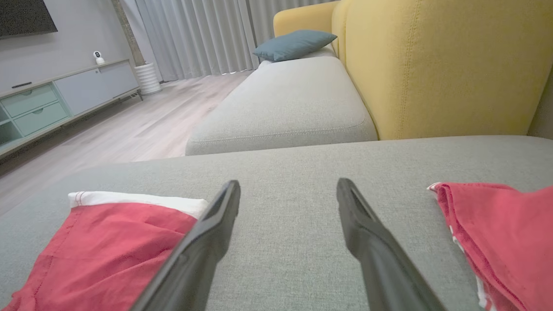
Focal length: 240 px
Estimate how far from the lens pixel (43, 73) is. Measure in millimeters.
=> About 2268 mm.
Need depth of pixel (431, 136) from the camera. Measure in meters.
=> About 0.527 m.
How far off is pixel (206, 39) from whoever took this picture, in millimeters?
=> About 3680 mm.
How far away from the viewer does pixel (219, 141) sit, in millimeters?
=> About 685 mm.
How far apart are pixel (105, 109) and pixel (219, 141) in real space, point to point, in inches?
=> About 120.2 in.
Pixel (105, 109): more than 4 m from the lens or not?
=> No.
